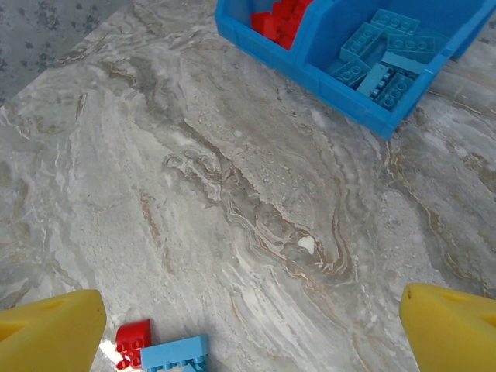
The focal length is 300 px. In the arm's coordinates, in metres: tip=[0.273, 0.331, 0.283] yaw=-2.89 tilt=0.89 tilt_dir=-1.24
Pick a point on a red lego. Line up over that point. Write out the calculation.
Red lego: pixel (133, 336)
Going straight down, the gripper lands at: (276, 322)
Error right in the image ≈ -0.153 m
Error up in the image ≈ -0.011 m
Image right, in the arm's axes = (cos(yaw), sin(yaw)) = (cos(-2.89), sin(-2.89)) = (-0.969, -0.249)
Image up, in the arm's axes = (-sin(yaw), cos(yaw)) = (0.249, -0.969)
Move = error right * image right + error up * image up = -0.153 * (-0.969, -0.249) + (-0.011) * (0.249, -0.969) = (0.146, 0.049) m
Goal = tip + move = (0.273, 0.331) + (0.146, 0.049) = (0.419, 0.380) m
Length of the move = sqrt(0.146^2 + 0.049^2) = 0.154 m
Lined up to begin with (within 0.02 m)? 0.154 >= 0.02, so no
